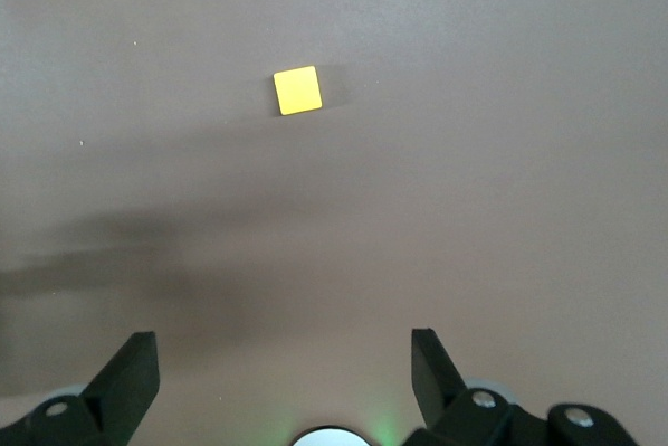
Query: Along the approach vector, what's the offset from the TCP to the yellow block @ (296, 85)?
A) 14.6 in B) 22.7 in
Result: A) 14.6 in
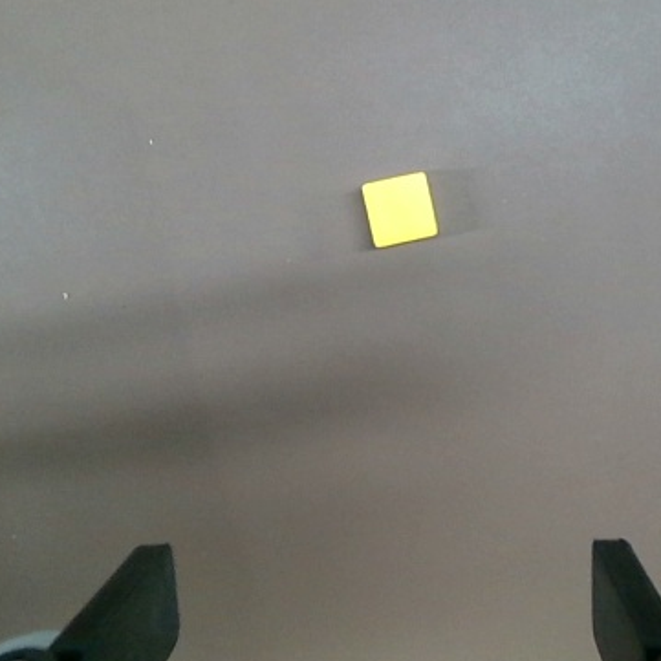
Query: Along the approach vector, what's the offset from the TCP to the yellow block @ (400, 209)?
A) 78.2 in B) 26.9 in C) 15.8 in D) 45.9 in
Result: C) 15.8 in
